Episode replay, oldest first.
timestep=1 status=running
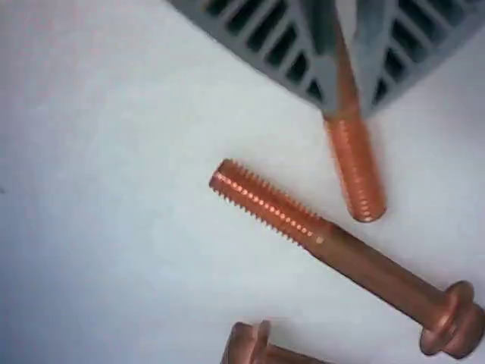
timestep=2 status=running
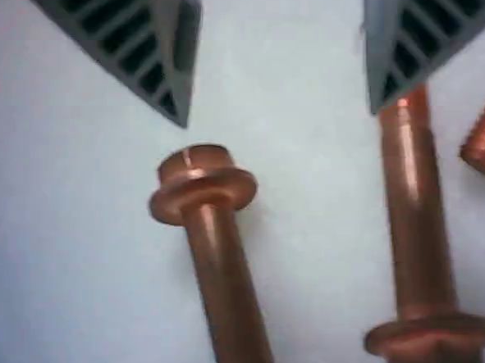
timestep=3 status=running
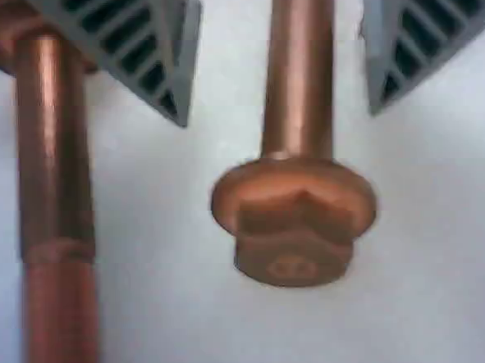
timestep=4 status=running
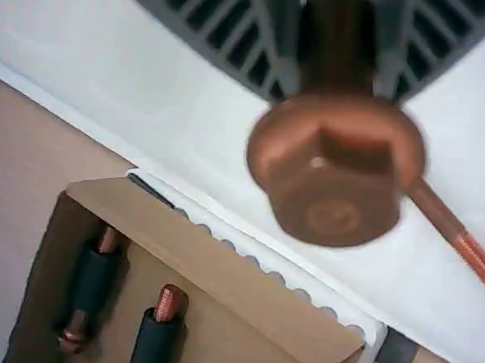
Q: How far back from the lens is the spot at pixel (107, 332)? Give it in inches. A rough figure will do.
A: 11 inches
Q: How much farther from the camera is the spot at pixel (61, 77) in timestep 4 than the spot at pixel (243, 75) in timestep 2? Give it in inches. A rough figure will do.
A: 5 inches
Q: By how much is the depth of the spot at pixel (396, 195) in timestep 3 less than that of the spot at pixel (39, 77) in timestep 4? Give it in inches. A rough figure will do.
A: 6 inches
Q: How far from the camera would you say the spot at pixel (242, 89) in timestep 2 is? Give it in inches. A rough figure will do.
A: 6 inches
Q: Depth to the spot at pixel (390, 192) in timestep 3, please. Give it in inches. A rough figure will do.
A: 5 inches
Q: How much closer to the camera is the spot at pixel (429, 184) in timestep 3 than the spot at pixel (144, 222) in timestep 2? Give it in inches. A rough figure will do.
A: 1 inch
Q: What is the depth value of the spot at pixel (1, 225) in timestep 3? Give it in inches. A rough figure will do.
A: 5 inches
